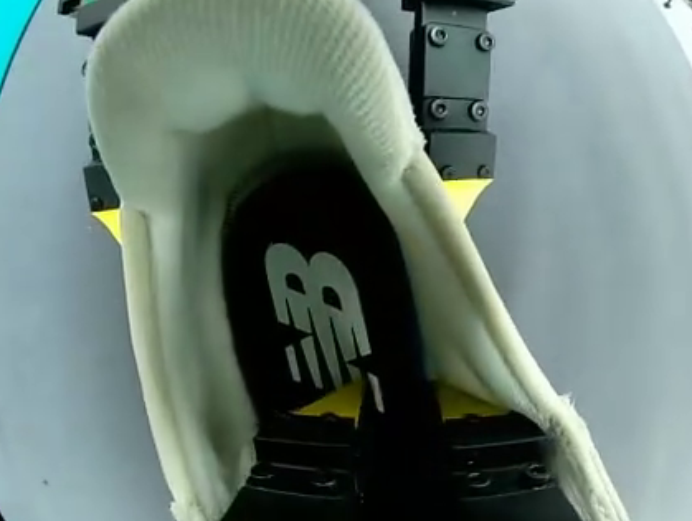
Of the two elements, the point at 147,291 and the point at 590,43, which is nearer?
the point at 147,291

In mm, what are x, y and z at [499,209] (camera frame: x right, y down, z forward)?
(73, -25, 155)

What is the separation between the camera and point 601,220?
0.161 m

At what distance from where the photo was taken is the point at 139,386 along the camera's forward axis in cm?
13.3

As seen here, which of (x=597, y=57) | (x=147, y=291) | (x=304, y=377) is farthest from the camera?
(x=597, y=57)

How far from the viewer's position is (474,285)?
0.224ft

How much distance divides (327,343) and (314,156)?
0.056 m

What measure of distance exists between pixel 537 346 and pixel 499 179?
8.6 cm

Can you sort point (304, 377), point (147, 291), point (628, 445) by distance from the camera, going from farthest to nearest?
point (628, 445)
point (304, 377)
point (147, 291)

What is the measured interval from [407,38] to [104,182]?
0.161 m

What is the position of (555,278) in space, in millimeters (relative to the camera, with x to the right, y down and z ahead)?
(106, 10, 155)

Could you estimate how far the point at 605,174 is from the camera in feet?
0.539

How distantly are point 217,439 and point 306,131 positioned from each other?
7.9 cm

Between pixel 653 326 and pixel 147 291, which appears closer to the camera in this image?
pixel 147 291

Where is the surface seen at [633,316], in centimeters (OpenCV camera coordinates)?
(17.3, 3.7, 15.8)

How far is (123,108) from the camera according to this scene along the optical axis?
0.052 m

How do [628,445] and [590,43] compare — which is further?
[590,43]

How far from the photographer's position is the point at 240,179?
0.088 meters

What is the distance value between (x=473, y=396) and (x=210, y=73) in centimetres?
9.7

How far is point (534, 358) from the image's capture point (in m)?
0.150

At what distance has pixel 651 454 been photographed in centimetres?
15.2

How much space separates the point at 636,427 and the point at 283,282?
23.9 centimetres

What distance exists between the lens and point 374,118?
2.15 inches
